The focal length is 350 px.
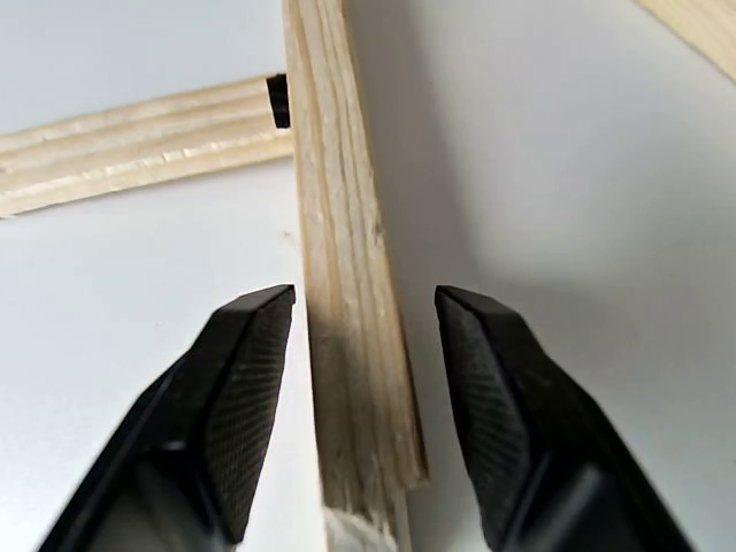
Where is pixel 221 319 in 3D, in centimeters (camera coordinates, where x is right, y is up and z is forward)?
(-2.9, -0.7, 7.1)

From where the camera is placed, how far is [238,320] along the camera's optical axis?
2.77 inches

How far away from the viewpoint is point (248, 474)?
0.216 feet

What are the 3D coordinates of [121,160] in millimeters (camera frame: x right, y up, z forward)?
(-88, 45, 127)

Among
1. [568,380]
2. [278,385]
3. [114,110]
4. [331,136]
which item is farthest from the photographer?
[114,110]

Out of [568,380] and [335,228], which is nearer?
[568,380]

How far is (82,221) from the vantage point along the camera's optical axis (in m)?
0.12

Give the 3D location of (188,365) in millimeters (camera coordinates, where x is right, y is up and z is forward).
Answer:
(-31, -14, 61)

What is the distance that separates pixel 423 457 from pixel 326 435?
0.02 metres

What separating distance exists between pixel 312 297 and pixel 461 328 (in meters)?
0.04

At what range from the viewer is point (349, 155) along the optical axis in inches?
4.16

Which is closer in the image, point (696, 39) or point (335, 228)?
point (335, 228)

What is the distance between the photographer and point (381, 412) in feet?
0.26

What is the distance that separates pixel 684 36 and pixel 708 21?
11mm

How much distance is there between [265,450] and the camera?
7.4cm

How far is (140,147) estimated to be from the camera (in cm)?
12.8

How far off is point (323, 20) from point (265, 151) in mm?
49

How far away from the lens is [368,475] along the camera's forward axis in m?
0.08

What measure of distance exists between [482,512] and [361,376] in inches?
1.36

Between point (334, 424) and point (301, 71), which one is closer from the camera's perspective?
point (334, 424)

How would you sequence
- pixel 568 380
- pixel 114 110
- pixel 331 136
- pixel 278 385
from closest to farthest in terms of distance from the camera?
pixel 568 380 < pixel 278 385 < pixel 331 136 < pixel 114 110

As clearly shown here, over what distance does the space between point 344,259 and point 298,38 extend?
82 millimetres

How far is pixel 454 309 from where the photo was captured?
0.261ft
